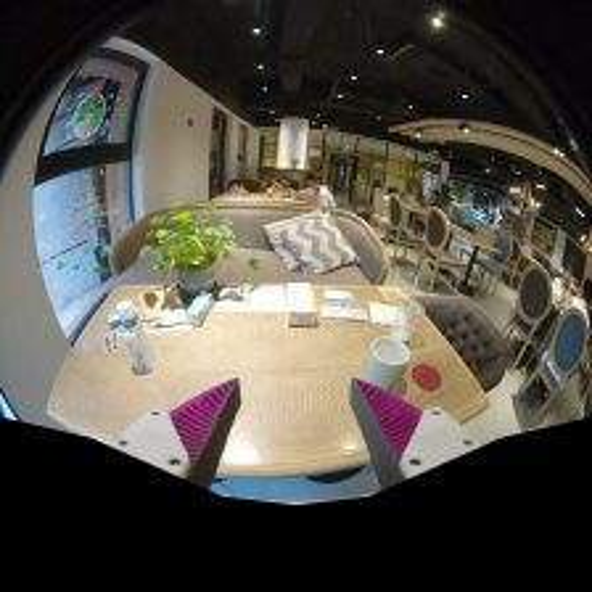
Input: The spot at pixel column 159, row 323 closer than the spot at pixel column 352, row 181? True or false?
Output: true
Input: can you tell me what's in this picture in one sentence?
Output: a fisheye view from a gripper with two magenta-ridged fingers over a wooden table in a restaurant, with a potted plant, a cup, a bottle and some small items on it, and a sofa and chairs around.
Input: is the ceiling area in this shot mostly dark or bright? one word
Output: dark
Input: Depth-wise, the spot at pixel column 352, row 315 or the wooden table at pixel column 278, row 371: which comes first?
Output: the wooden table at pixel column 278, row 371
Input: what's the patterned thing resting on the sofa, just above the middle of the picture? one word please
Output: pillow
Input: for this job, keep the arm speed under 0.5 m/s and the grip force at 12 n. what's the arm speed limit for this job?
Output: 0.5 m/s
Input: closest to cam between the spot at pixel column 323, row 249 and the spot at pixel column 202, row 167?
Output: the spot at pixel column 323, row 249
